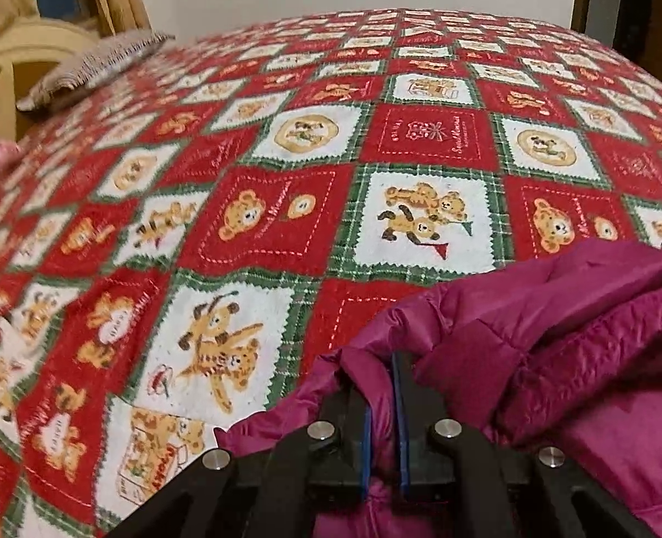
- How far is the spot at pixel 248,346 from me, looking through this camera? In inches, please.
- 5.6 inches
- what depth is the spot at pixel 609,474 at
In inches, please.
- 2.2 inches
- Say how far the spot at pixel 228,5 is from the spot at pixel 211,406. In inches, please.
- 80.1 inches
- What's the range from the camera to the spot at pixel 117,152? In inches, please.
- 12.6 inches
